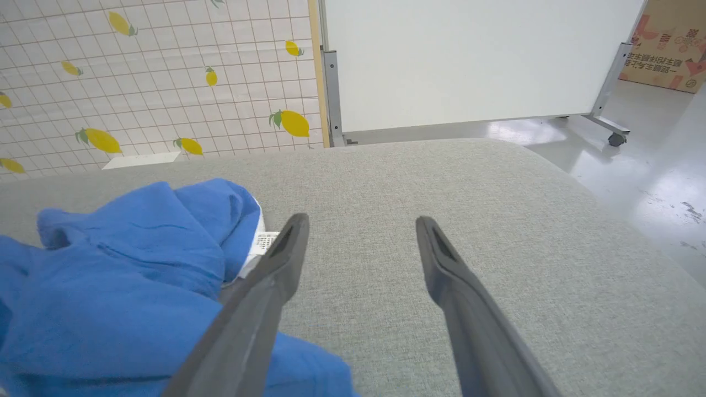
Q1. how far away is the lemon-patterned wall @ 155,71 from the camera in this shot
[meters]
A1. 0.712

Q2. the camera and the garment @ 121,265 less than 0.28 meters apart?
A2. yes

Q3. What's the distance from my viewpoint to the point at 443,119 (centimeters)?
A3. 109.1

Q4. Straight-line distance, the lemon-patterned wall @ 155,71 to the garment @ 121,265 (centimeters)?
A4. 78.7

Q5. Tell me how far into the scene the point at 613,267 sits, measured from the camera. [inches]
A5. 8.5

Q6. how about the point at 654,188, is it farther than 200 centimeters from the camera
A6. no

